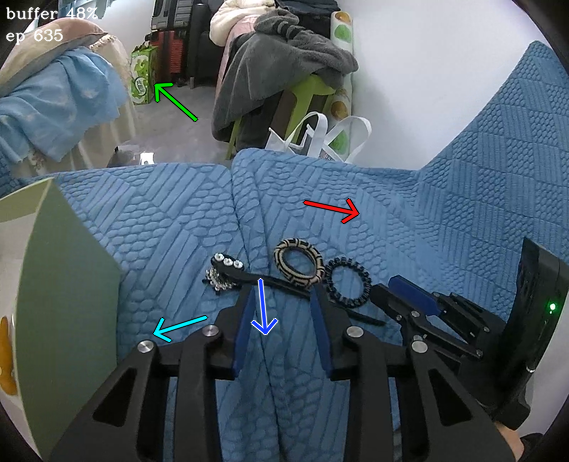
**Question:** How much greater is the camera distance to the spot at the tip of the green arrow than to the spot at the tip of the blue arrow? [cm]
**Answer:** Depth difference is 91.2 centimeters.

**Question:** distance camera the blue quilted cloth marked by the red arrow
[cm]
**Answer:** The depth is 26.3 centimeters.

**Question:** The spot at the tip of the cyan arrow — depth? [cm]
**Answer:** Roughly 13.3 centimeters from the viewpoint.

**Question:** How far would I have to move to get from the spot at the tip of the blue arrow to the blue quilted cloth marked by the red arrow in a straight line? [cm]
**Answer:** Around 18.1 centimeters, point to point.

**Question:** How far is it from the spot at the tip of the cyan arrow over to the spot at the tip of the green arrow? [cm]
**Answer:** Approximately 164.6 centimeters.

